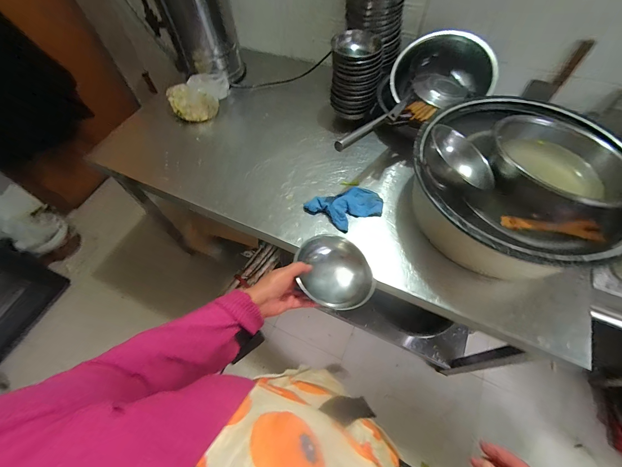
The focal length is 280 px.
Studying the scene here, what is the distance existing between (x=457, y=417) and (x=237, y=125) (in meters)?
1.488

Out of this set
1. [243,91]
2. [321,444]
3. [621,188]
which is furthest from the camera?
[243,91]

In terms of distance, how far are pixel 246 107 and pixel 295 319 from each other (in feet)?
3.282

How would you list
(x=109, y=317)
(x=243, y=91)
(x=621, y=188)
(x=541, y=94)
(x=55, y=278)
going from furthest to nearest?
(x=109, y=317) > (x=55, y=278) > (x=243, y=91) > (x=541, y=94) > (x=621, y=188)

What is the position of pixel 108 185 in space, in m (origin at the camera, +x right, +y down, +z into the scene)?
(-1.314, -0.311, 1.809)

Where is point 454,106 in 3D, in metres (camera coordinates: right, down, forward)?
(0.367, -0.326, 0.713)

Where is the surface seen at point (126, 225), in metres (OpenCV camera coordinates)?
(-1.236, -0.056, 1.859)

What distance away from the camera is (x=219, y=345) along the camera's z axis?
15.97 inches

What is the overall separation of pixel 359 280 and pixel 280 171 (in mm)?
466

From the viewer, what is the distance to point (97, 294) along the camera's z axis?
1657 mm

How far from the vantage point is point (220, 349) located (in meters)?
0.409

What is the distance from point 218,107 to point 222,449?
108.6 cm

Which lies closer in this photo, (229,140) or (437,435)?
(229,140)

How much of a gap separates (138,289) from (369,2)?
1886 mm

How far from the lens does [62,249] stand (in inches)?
62.52

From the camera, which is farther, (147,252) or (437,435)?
(147,252)

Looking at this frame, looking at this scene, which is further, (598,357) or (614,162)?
(598,357)

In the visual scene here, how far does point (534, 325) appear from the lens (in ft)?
2.037

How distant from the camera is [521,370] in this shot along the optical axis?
1.215 meters

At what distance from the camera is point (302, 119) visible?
100.3cm

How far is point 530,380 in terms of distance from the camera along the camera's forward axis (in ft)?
3.931

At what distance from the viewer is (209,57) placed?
1039mm

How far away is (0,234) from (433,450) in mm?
2118
